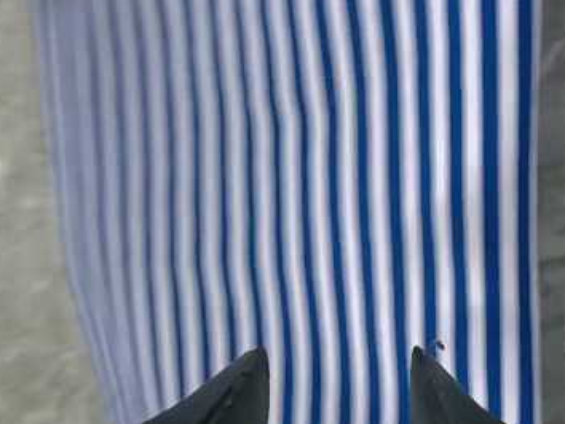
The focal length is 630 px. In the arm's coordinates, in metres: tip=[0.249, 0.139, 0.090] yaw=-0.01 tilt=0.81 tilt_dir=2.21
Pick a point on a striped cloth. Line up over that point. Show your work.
Striped cloth: pixel (288, 94)
Spot straight below the gripper: (468, 296)
Error right in the image ≈ -0.073 m
Error up in the image ≈ 0.066 m
Image right, in the arm's axes = (cos(yaw), sin(yaw)) = (cos(-0.01), sin(-0.01)) = (1.000, -0.010)
Image up, in the arm's axes = (-sin(yaw), cos(yaw)) = (0.010, 1.000)
Move = error right × image right + error up × image up = -0.073 × (1.000, -0.010) + 0.066 × (0.010, 1.000) = (-0.072, 0.067) m
Target = tip + move = (0.249, 0.139) + (-0.072, 0.067) = (0.177, 0.206) m
Length of the move = √((-0.072)² + 0.067²) = 0.098 m
Lined up already (within 0.02 m)? 0.098 ≥ 0.02, so no
